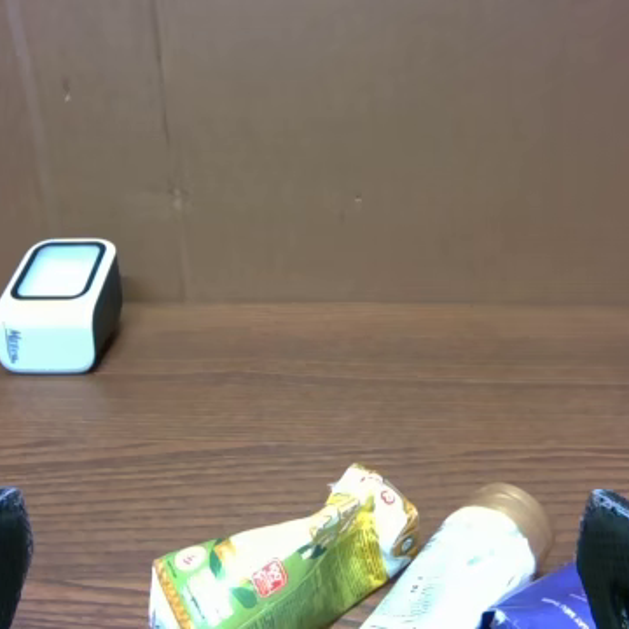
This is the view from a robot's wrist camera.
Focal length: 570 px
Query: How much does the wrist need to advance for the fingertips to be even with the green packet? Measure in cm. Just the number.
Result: 10.9
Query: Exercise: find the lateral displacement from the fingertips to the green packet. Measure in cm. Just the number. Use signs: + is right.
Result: -0.8
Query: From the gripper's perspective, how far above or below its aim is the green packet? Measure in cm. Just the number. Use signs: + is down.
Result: 14.1
